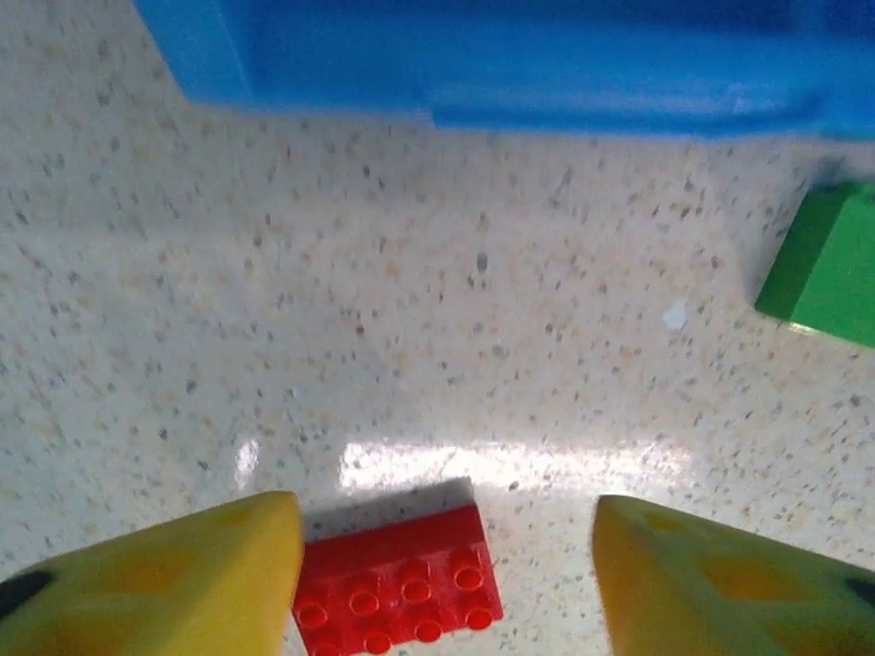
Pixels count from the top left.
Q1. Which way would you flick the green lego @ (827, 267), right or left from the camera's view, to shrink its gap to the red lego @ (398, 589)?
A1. left

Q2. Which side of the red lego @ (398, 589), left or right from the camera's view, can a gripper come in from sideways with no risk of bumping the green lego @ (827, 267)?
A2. left

